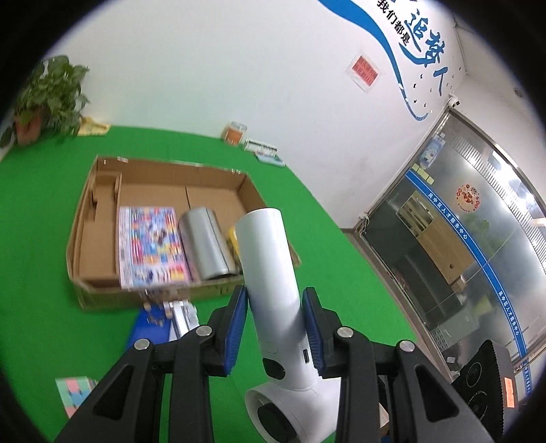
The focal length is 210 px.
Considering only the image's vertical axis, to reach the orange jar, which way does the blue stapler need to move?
up

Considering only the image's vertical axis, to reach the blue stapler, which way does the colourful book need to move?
down

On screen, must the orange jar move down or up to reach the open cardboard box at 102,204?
down

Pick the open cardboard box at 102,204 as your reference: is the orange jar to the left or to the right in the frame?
right

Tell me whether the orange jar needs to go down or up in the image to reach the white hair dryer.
down

